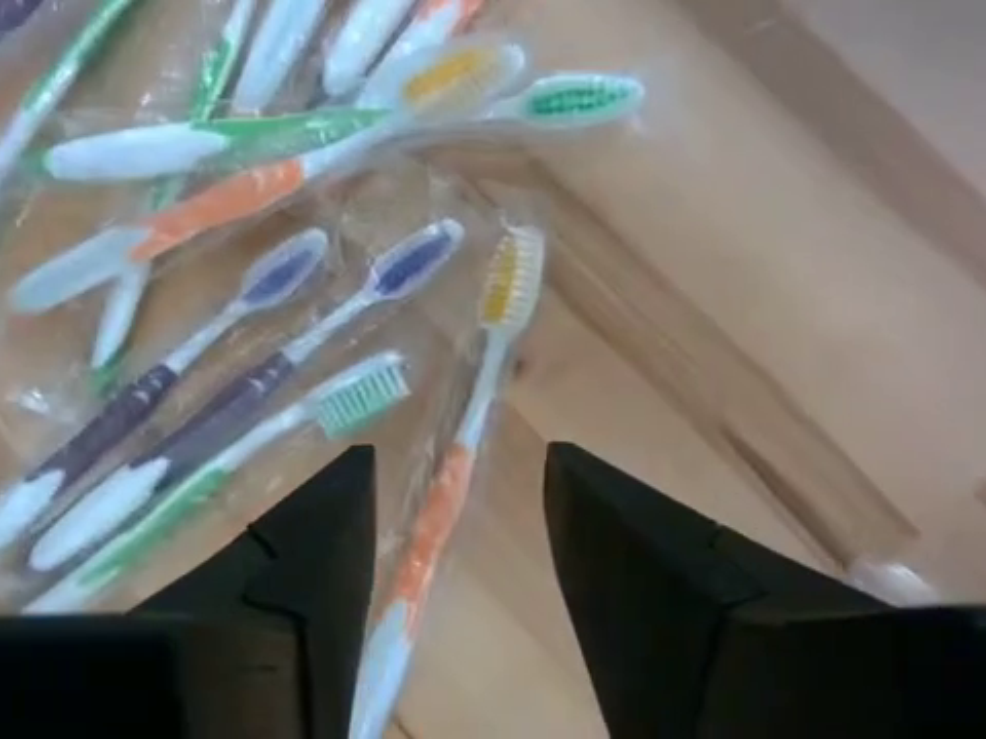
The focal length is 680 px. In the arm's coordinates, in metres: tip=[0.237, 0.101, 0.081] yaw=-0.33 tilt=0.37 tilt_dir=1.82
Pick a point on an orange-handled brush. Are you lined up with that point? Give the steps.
Orange-handled brush: at (446, 483)
Where the gripper would land: (514, 415)
Gap right in the picture ≈ -0.019 m
Gap up in the picture ≈ -0.020 m
Picture right, in the arm's axes = (cos(yaw), sin(yaw)) = (cos(-0.33), sin(-0.33)) = (0.946, -0.324)
Picture up, in the arm's axes = (-sin(yaw), cos(yaw)) = (0.324, 0.946)
Move = gap right * picture right + gap up * picture up = -0.019 * (0.946, -0.324) + (-0.020) * (0.324, 0.946) = (-0.024, -0.013) m
Target = tip + move = (0.237, 0.101) + (-0.024, -0.013) = (0.213, 0.088) m
Distance to move = sqrt((-0.024)^2 + (-0.013)^2) = 0.027 m
Lined up (within 0.02 m)? 0.027 >= 0.02, so no
